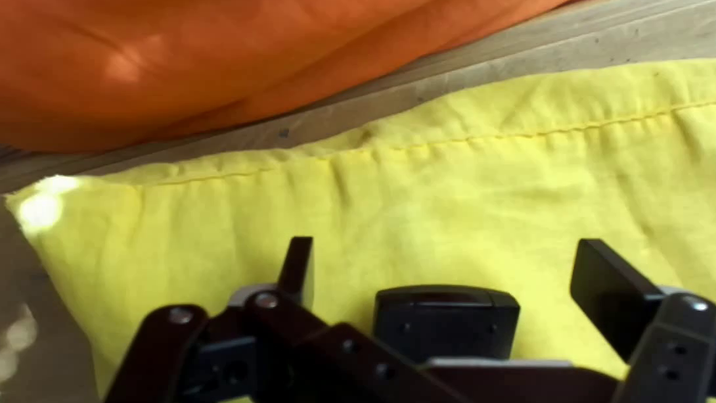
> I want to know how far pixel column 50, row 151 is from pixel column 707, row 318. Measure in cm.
approx. 27 centimetres
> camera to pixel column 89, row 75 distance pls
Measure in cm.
approx. 17 centimetres
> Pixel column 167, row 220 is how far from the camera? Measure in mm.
approx. 182 millimetres
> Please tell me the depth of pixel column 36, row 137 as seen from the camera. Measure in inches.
approx. 8 inches
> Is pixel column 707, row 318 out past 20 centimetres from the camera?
no
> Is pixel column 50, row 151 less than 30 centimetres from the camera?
yes
